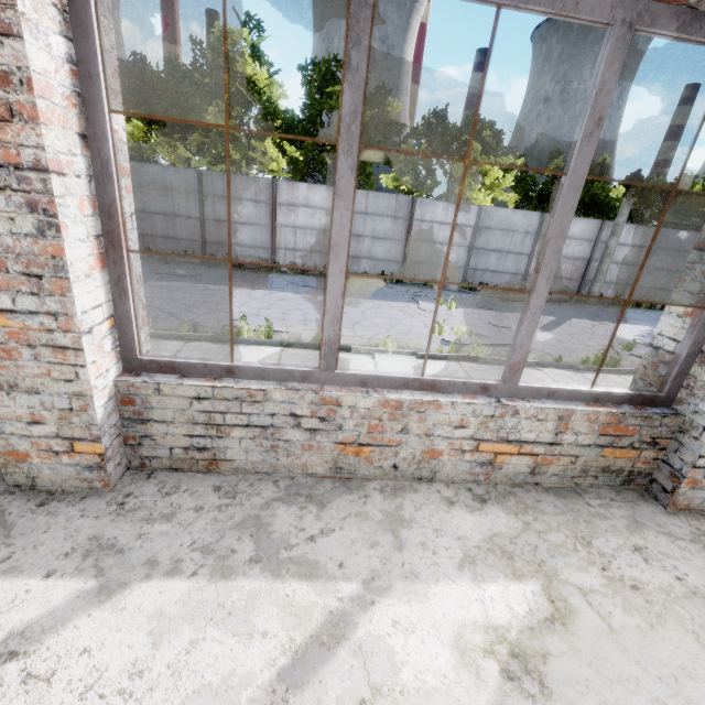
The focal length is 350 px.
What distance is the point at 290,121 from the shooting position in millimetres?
16875

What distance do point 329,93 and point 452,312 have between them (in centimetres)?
1255

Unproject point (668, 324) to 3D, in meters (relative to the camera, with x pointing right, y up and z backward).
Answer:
(2.45, 0.22, -2.73)

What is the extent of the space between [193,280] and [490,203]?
1749 cm

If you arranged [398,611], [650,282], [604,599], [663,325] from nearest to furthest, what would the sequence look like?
[398,611], [604,599], [663,325], [650,282]

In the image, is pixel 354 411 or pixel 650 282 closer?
pixel 354 411

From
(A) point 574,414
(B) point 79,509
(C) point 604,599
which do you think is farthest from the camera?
(A) point 574,414

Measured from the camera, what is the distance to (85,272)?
1822 mm

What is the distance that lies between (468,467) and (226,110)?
19.7 metres

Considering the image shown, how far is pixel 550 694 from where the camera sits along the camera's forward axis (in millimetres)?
1513

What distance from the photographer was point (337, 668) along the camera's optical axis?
1516 mm

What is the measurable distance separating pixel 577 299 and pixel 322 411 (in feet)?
60.3

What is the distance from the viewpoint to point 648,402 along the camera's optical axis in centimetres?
263

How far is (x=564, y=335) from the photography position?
37.0ft

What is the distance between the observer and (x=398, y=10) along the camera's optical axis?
216 ft

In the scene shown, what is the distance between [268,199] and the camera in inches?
592

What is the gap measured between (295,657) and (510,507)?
168cm

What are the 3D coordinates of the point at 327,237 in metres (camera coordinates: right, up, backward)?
(-1.12, 5.20, -15.92)

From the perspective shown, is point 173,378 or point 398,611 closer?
point 398,611

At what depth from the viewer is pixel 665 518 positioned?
2.56 m

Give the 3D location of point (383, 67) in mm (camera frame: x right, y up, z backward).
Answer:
(6101, 55335, -68500)

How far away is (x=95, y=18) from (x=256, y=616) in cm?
286
